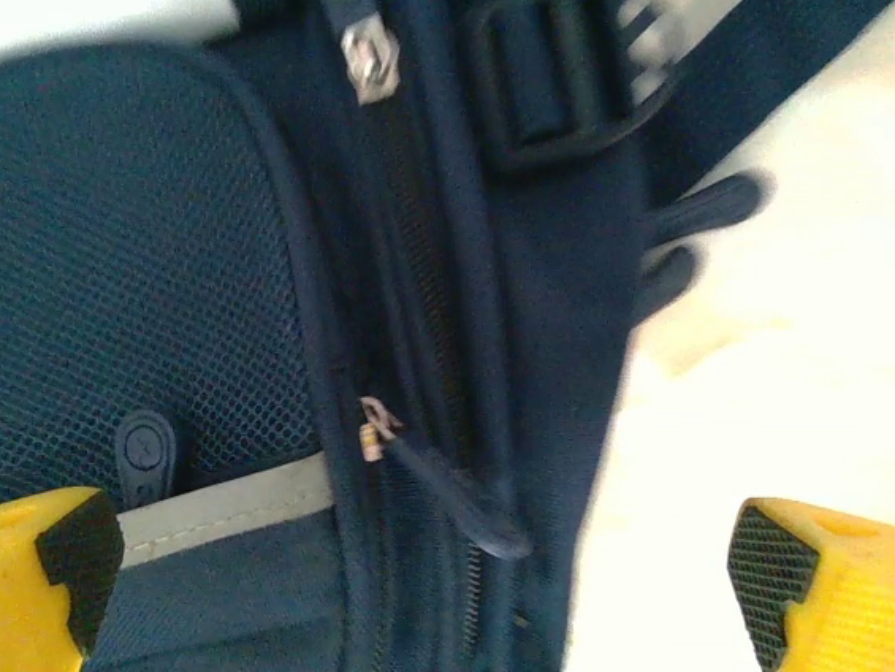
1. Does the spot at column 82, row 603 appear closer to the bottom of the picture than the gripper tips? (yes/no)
Yes
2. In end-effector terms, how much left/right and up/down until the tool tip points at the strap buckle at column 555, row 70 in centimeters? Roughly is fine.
2 cm right / 6 cm up
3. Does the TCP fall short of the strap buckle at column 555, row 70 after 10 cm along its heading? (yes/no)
No
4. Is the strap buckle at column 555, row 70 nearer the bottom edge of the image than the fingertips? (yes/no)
No
